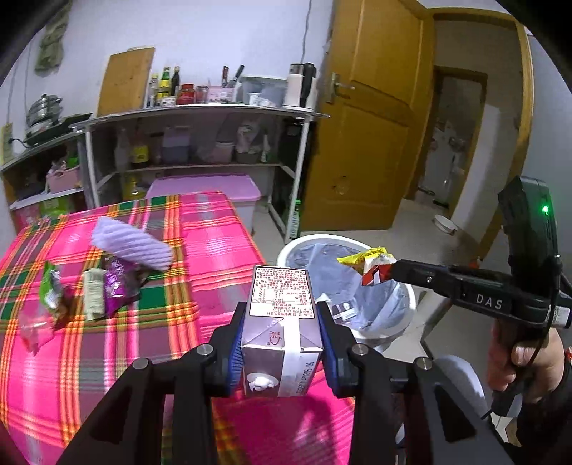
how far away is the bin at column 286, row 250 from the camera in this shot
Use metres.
0.366 metres

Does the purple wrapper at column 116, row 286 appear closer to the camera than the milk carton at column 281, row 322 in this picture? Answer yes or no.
no

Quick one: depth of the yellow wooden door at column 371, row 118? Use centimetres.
104.2 centimetres

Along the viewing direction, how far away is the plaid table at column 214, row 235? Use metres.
0.332 metres

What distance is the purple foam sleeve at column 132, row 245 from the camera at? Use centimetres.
19.2 centimetres

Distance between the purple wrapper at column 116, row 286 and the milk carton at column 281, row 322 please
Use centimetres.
19.6 centimetres

